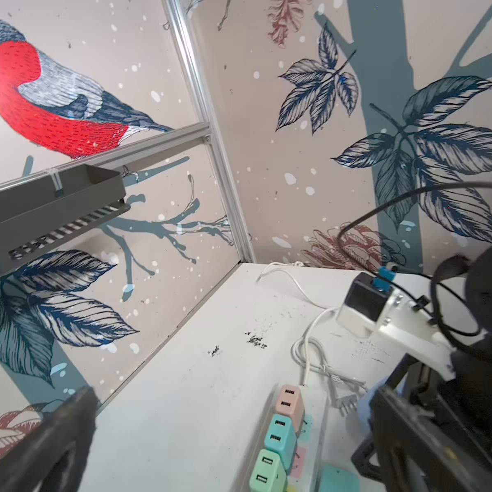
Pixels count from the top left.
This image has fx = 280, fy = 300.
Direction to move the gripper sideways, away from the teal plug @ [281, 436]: left.
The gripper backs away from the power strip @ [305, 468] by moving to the left.
